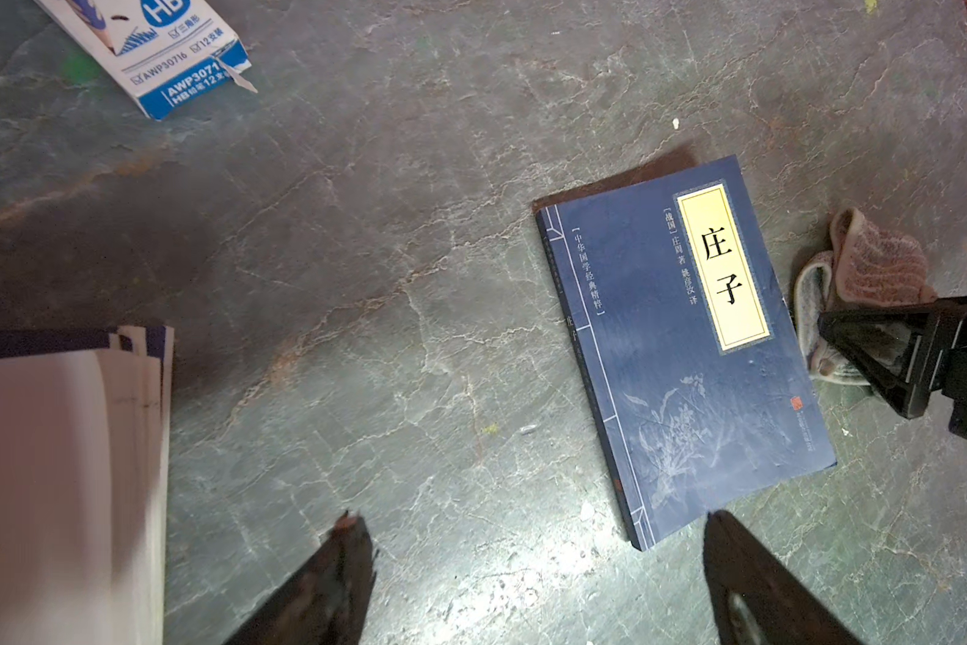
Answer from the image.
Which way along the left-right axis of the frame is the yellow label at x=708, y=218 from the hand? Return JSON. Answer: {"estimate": "right"}
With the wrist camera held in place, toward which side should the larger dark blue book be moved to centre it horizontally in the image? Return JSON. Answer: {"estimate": "left"}
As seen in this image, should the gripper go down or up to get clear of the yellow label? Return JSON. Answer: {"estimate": "down"}
